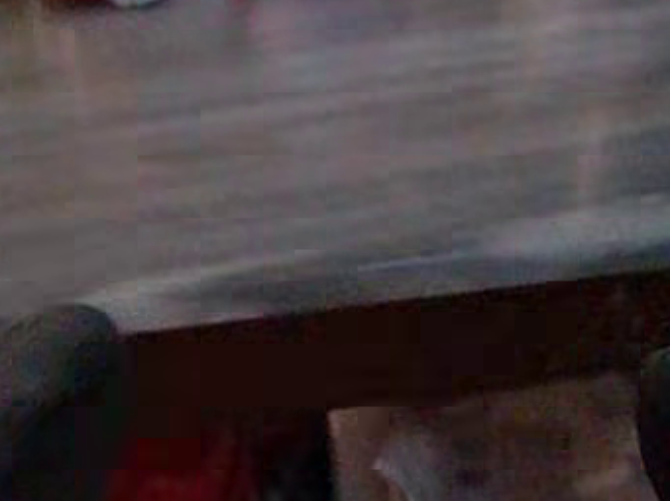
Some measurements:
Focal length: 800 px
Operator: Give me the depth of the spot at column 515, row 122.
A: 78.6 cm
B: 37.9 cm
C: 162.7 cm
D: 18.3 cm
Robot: B
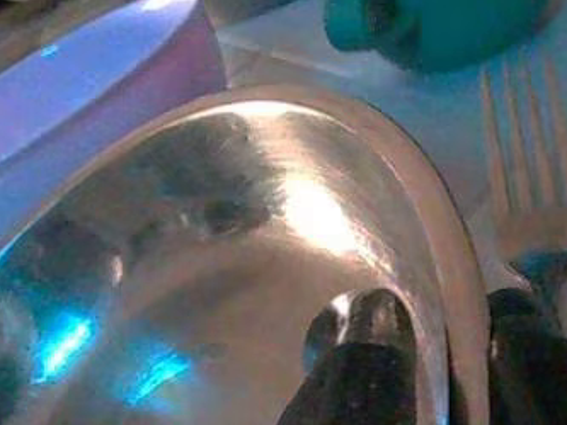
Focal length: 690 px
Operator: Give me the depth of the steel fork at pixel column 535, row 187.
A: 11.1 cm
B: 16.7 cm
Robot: B
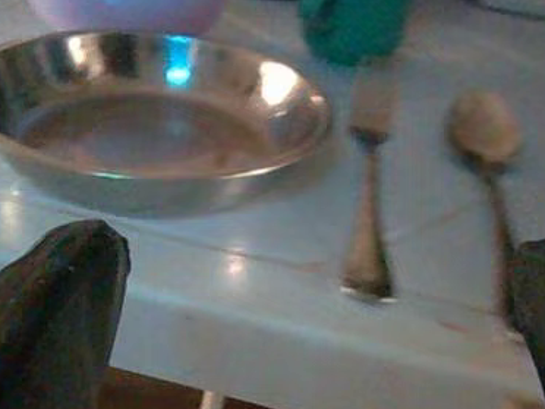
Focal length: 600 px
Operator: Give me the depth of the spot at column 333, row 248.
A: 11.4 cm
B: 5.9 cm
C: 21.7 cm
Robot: C
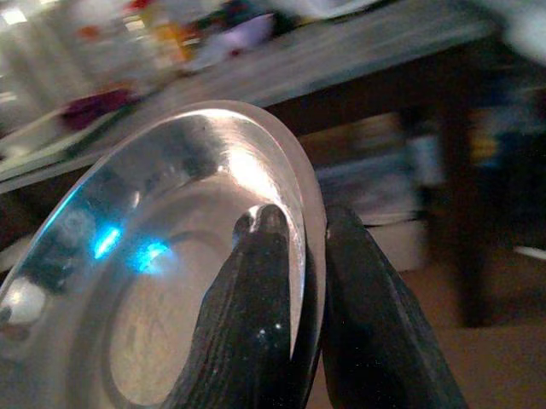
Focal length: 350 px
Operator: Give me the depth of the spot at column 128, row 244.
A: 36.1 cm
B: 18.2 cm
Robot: B
